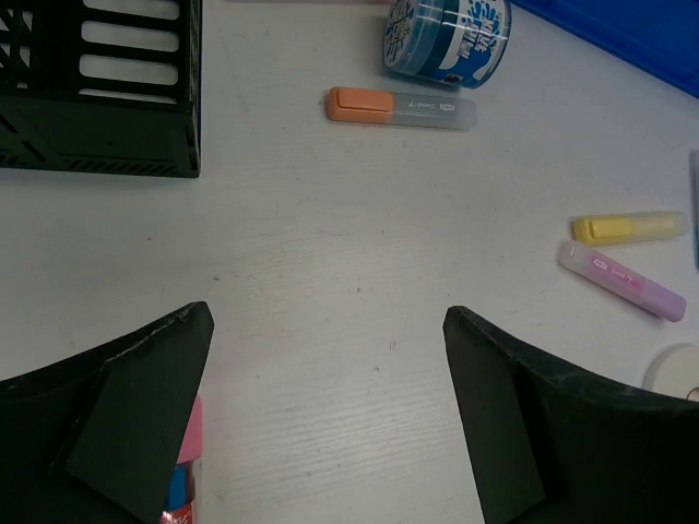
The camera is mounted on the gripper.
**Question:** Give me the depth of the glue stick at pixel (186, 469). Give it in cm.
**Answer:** 22.2

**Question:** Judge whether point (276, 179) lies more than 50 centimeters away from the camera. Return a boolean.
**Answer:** False

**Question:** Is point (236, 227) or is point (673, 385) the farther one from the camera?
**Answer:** point (673, 385)

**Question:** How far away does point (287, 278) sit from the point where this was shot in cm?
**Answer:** 28.4

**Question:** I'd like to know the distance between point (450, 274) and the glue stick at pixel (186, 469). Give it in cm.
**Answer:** 21.3

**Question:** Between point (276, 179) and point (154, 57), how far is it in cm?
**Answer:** 11.3

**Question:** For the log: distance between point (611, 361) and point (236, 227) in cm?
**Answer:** 31.3

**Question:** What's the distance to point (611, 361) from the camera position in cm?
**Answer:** 34.6

